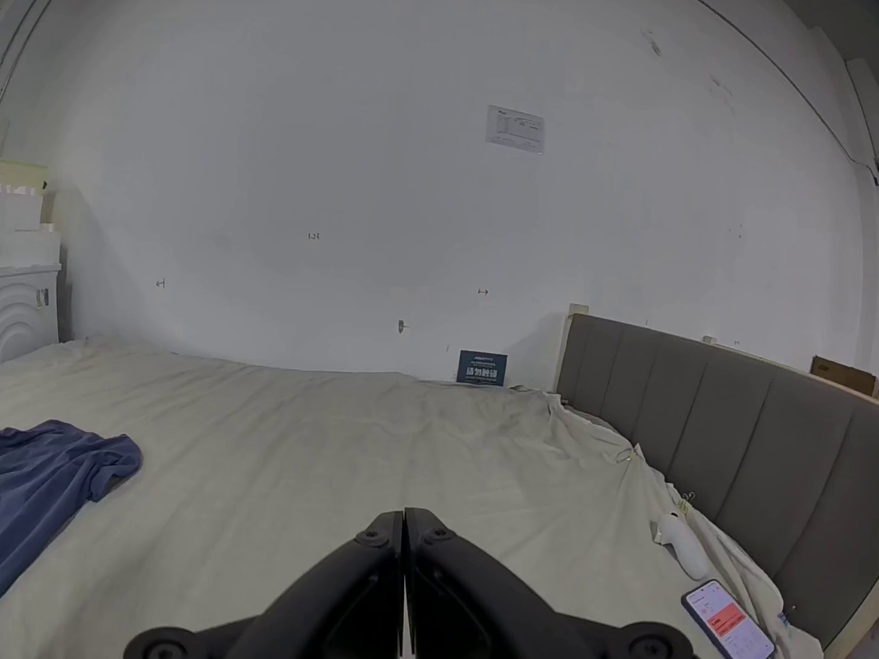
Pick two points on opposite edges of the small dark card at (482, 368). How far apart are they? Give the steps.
True size ≈ 17.4 cm
Opposite edges: (458, 366), (504, 370)
Apparent size = sqrt((504 - 458)^2 + (370 - 366)^2) = 46 px
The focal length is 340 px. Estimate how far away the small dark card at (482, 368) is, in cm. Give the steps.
Distance = focal length * true size / apparent size = 340 * 17.4 / 46 = 128.6 cm
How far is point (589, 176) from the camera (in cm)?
106.2
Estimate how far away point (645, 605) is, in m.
0.288
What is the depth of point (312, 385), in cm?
96.3
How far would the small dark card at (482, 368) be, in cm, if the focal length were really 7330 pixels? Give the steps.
Distance = focal length * true size / apparent size = 7330 * 17.4 / 46 = 2772.7 cm
